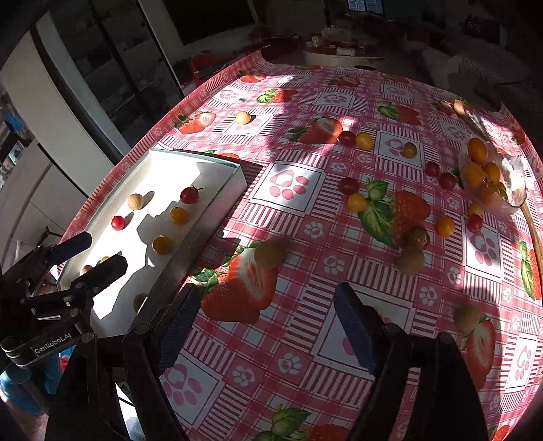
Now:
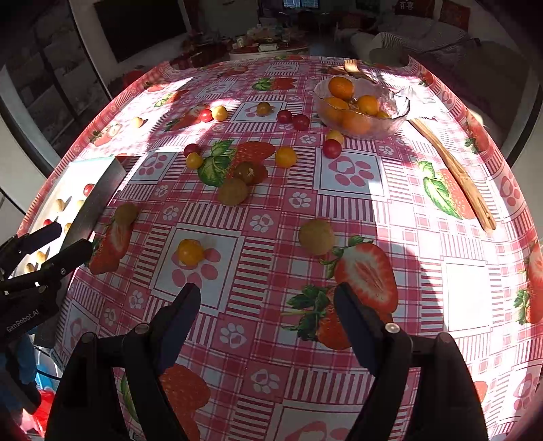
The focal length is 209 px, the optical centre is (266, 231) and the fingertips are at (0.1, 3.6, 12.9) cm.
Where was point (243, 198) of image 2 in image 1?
[420, 270]
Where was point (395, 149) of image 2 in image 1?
[507, 226]
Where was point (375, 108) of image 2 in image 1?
[498, 179]
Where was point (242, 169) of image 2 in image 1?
[418, 235]
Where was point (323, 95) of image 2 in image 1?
[464, 154]
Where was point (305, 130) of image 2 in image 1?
[450, 190]
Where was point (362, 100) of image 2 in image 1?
[490, 168]
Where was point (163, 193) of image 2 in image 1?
[317, 233]
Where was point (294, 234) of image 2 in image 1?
[449, 310]
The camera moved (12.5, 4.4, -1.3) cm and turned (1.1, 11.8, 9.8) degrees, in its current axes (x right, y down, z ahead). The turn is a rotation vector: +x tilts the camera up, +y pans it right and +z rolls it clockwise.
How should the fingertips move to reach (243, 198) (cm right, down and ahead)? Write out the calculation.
In image 1: (420, 270)
Lens distortion: too large to triangulate
Estimated depth ≈ 17.9 cm
Right of the camera = (x - centre x) * depth / focal length = (243 - 266) * 17.9 / 209 = -2.0 cm
Down from the camera = (y - centre y) * depth / focal length = (198 - 231) * 17.9 / 209 = -2.8 cm
Offset = (right, down, depth) - fingertips = (-2.0, -2.8, 17.9) - (0.1, 3.6, 12.9) = (-2.1, -6.4, 5.0) cm
Between the fingers? no
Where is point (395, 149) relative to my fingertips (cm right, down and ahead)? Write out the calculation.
In image 1: (507, 226)
Lens distortion: too large to triangulate
Estimated depth ≈ 20.4 cm
Right of the camera ≈ 15.7 cm
Down from the camera ≈ -10.0 cm
Offset = (right, down, depth) - fingertips = (15.7, -10.0, 20.4) - (0.1, 3.6, 12.9) = (15.6, -13.6, 7.5) cm
Between the fingers? no
